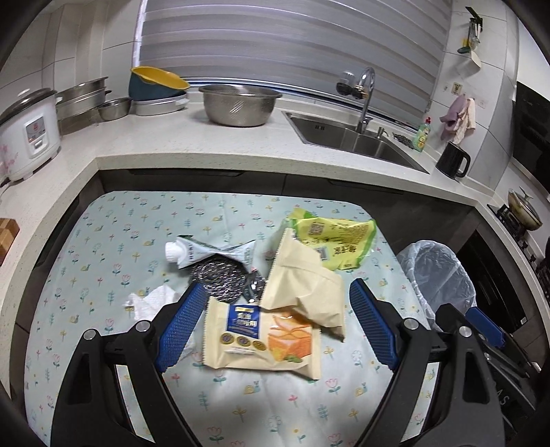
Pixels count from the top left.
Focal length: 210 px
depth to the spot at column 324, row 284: 0.233 metres
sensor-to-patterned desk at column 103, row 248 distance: 0.283 metres
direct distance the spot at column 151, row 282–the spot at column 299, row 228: 0.228 metres
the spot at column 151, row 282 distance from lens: 0.263 metres
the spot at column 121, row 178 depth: 0.424 metres
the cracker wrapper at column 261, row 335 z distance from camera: 0.213 metres
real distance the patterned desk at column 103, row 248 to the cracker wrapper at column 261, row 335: 0.310 metres
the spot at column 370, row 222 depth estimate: 0.312 metres
